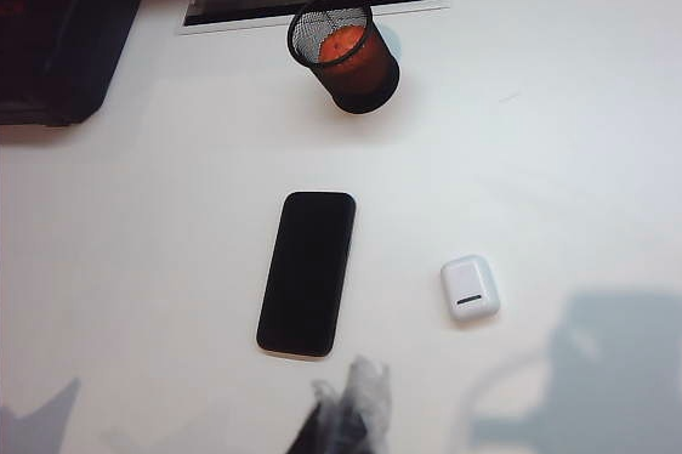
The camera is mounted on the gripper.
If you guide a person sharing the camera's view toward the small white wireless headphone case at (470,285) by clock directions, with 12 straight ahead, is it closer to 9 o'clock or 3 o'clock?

3 o'clock

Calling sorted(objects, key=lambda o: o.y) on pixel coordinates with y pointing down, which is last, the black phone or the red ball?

the black phone

